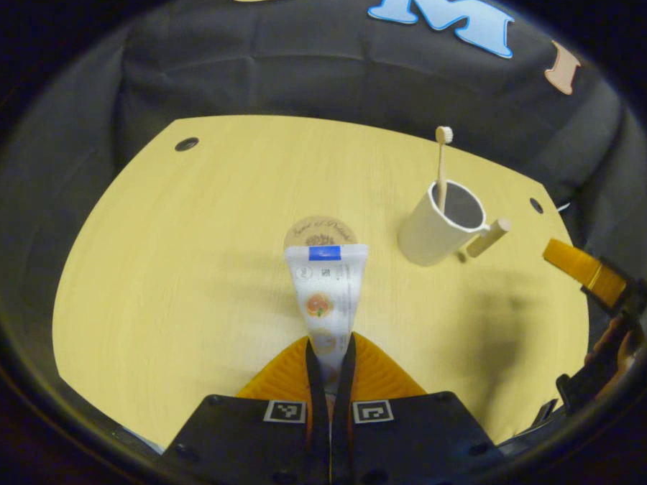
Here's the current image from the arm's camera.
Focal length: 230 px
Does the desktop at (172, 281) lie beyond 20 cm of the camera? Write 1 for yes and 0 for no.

1

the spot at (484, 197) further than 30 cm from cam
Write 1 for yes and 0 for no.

1

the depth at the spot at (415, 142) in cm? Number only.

54.6

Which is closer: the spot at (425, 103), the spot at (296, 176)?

spot at (296, 176)

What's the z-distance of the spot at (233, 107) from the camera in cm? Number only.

60.7

